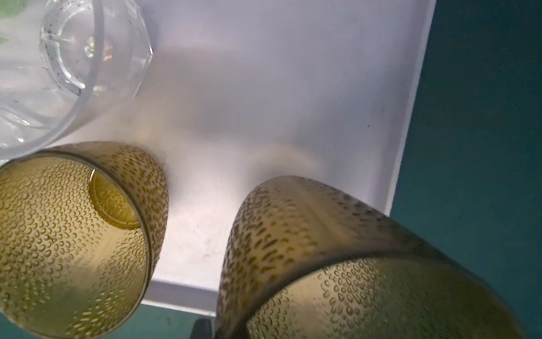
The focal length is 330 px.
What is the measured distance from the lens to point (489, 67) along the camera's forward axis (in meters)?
0.20

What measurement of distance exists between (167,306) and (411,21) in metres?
0.21

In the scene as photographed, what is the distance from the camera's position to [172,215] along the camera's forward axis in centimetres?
19.9

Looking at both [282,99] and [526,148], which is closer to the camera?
[282,99]

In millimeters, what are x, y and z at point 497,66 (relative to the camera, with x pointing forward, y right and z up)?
(203, 120, 53)

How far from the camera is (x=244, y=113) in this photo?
190 mm

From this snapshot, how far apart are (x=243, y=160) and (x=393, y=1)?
0.11 meters

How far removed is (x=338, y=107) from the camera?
196 mm

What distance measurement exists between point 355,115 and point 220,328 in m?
0.14

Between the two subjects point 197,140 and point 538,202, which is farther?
point 538,202

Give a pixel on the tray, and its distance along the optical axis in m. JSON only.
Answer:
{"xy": [299, 3], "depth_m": 0.181}

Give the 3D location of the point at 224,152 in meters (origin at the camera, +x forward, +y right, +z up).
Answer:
(0.194, -0.029, 0.010)

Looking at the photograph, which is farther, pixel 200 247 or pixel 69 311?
pixel 200 247

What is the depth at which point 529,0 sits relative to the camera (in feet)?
0.65

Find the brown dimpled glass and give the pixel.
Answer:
[375,334]

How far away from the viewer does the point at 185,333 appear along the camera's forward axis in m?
0.22

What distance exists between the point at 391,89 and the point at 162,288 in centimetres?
17.8

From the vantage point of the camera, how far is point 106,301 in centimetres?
13.9

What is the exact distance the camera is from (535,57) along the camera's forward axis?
0.20m
